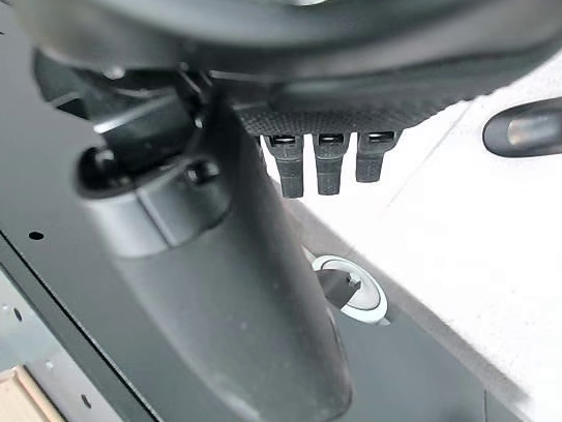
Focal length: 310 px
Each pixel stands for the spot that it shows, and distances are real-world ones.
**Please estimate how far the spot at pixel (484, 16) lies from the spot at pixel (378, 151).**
approx 8.9 centimetres

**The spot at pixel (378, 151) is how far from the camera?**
13.4 centimetres.

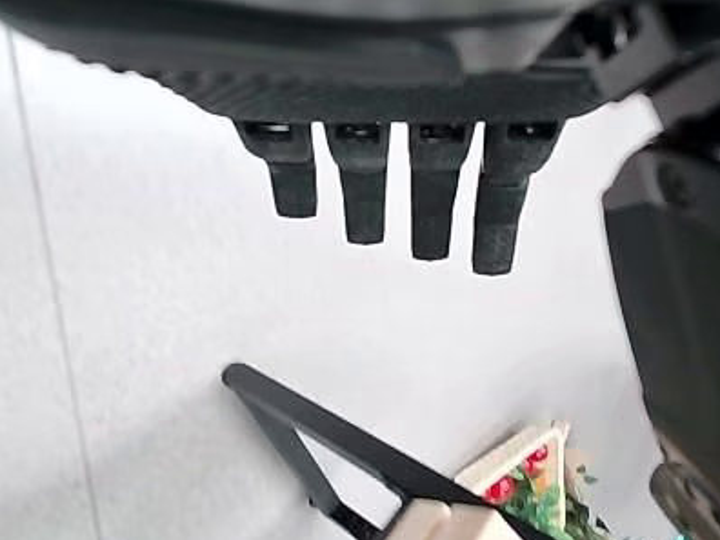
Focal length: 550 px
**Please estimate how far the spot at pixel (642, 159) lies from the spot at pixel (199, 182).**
approx 55.9 centimetres

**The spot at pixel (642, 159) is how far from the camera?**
6.3 centimetres.

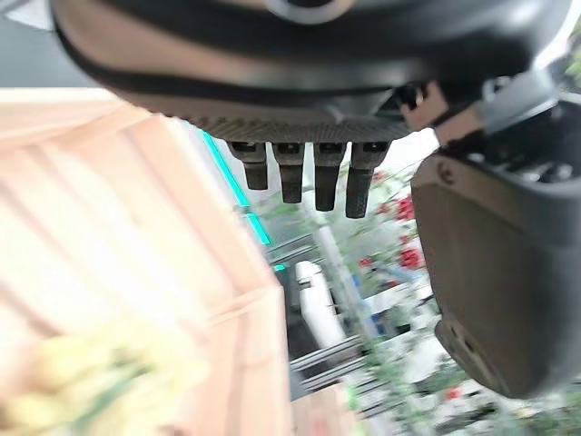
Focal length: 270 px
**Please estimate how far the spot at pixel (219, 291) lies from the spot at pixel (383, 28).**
approx 42.9 centimetres

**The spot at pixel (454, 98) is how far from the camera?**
5.1 centimetres.

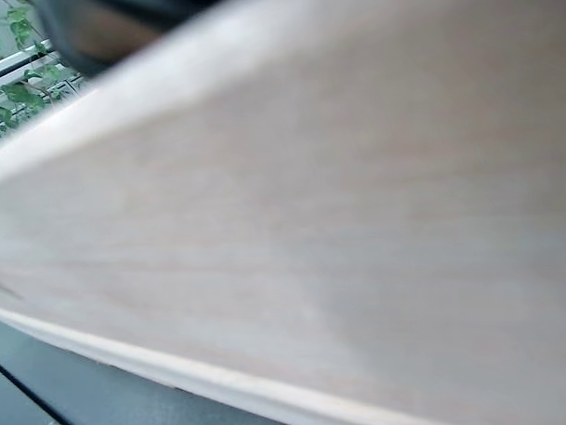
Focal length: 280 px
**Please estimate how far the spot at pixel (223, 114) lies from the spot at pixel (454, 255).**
approx 7.0 centimetres

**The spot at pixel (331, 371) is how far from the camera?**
11.8 centimetres.

